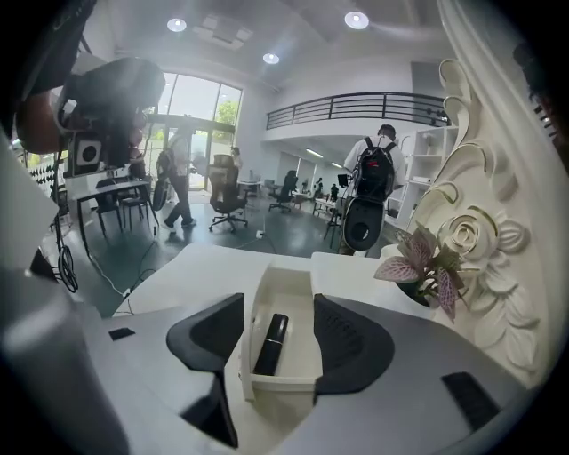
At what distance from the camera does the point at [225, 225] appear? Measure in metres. 2.23
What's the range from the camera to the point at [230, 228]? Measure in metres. 2.15
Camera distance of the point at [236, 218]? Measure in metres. 2.27
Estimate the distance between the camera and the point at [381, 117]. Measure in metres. 2.00
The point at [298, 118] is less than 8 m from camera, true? yes
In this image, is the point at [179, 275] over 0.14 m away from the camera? yes
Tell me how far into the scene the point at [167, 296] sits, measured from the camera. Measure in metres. 0.17
